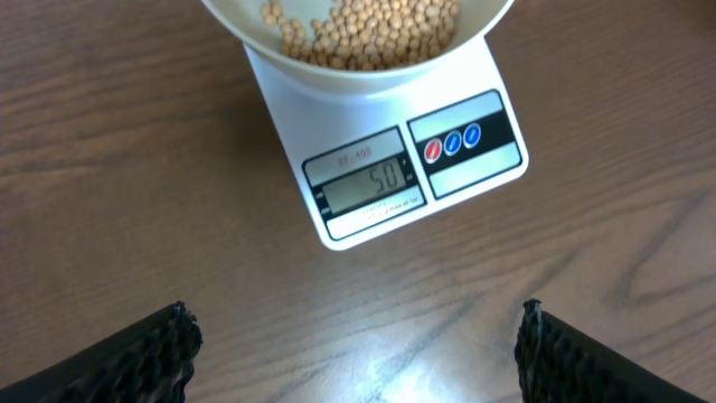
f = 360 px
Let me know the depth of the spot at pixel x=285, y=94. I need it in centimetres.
23.3 cm.

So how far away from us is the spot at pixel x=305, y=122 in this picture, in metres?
0.234 m.

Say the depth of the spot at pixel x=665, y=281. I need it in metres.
0.267 m.

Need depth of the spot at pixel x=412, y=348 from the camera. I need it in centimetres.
25.0 cm.

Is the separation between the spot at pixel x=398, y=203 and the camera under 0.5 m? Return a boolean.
True

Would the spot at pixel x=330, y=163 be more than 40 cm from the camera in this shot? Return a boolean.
False

